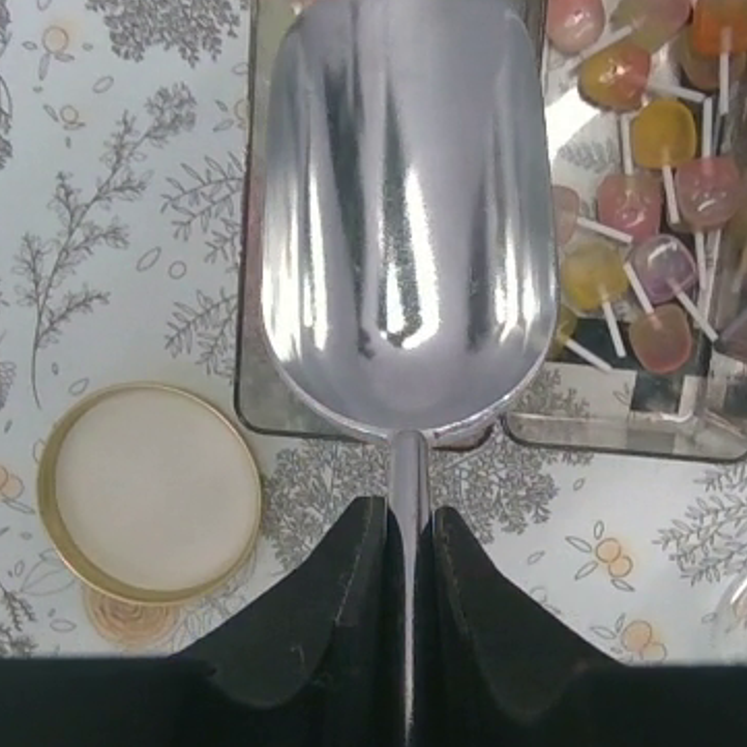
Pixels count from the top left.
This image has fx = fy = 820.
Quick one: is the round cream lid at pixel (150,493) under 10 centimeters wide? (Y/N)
Y.
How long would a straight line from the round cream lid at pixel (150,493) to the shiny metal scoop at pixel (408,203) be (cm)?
About 21.4 centimeters.
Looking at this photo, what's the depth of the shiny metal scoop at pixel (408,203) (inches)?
About 5.2 inches.
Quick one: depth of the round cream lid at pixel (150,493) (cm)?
About 31.1 centimeters.
